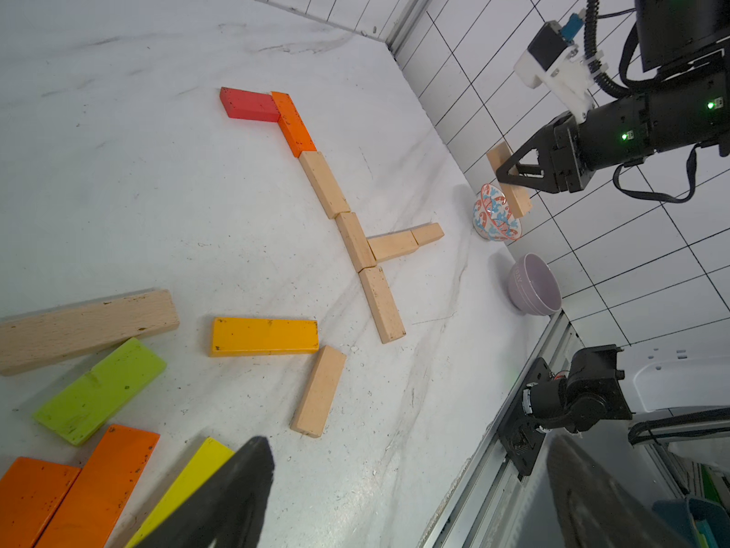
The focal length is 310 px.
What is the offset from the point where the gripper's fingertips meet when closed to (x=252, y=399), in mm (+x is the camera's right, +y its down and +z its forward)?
(-106, 49, 181)

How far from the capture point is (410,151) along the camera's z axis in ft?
1.915

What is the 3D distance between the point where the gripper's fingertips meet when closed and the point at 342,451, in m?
0.228

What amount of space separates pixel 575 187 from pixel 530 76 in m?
0.115

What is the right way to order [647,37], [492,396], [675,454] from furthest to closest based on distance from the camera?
[675,454]
[492,396]
[647,37]

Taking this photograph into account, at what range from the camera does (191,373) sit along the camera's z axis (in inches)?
10.31

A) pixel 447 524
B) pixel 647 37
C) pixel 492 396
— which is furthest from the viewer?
pixel 492 396

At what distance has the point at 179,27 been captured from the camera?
15.84 inches

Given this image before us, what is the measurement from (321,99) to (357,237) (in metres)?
0.242

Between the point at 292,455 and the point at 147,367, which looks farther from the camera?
the point at 292,455

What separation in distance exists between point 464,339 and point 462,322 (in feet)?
0.083

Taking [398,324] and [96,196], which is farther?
[398,324]

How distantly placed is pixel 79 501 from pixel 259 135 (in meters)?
0.349

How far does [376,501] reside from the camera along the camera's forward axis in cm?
29.0

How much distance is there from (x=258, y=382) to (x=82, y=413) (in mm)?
107

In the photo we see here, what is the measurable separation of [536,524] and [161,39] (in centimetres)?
71.6

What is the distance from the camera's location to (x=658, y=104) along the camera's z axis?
0.236 meters

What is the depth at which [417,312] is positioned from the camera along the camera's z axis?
0.421 metres

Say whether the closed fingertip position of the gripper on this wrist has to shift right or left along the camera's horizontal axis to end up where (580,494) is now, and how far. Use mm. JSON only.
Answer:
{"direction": "right", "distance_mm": 41}

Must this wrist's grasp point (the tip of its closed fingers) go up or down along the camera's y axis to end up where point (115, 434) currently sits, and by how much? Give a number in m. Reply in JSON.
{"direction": "down", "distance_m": 0.045}

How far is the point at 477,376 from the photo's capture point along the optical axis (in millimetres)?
431

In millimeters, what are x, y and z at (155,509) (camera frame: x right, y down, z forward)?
(-130, 139, 212)

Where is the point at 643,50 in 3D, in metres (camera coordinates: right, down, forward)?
(0.237, -0.179, 0.235)

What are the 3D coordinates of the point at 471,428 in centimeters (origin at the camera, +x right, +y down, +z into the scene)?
(14.1, 18.9, 38.6)

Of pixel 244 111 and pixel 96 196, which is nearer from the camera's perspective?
pixel 96 196

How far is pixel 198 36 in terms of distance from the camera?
1.351ft

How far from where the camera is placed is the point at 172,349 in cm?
26.2
